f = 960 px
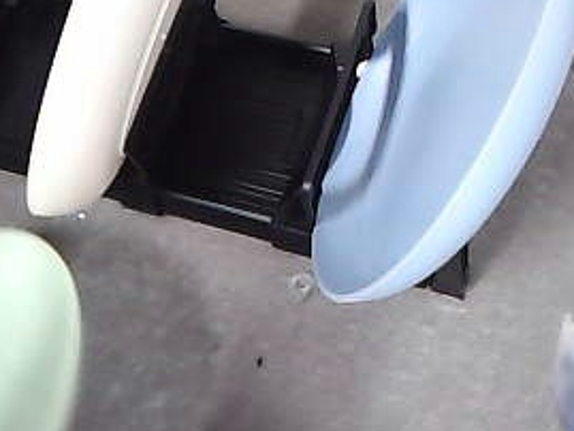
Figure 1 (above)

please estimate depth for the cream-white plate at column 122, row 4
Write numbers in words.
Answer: Fourteen inches.
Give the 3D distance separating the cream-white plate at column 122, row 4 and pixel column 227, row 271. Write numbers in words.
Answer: Seven inches.
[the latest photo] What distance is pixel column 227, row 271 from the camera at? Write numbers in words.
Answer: Twenty inches.
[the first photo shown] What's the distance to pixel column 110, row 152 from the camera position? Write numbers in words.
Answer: Sixteen inches.
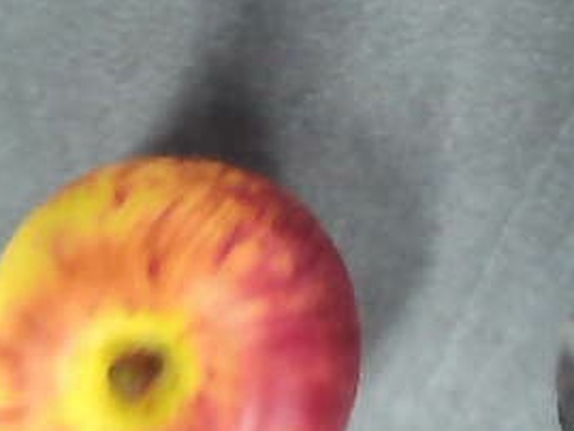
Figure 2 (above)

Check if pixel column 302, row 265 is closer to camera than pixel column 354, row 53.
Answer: Yes.
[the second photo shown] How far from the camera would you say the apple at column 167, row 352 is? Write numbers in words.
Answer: Six inches.
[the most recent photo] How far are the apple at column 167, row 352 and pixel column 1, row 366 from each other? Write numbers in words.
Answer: One inch.
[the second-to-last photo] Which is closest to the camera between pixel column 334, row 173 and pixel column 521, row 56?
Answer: Pixel column 521, row 56.
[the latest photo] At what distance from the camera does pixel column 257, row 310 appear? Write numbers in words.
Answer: Six inches.
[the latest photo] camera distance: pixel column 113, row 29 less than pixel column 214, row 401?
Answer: No.
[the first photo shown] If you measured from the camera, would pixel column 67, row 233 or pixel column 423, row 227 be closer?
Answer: Pixel column 423, row 227.
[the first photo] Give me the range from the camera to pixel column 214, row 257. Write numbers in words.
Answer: Twenty inches.
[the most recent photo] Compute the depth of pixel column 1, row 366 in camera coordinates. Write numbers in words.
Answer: Six inches.
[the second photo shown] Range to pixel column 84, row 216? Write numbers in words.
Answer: Six inches.
